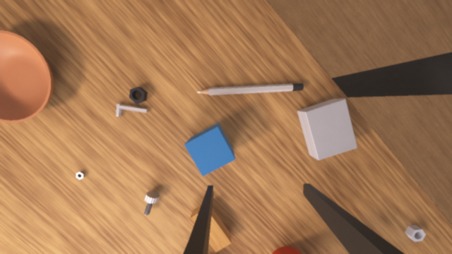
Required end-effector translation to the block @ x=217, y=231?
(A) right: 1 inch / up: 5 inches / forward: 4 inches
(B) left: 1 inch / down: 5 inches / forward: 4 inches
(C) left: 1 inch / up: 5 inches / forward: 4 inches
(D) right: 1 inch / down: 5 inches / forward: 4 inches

B

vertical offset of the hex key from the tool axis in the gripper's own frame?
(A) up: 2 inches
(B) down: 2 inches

A

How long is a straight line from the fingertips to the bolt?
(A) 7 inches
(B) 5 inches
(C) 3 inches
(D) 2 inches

A

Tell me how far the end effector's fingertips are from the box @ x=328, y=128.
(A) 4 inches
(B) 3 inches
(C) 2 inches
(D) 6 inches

D

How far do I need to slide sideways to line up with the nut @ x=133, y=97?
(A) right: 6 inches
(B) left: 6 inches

B

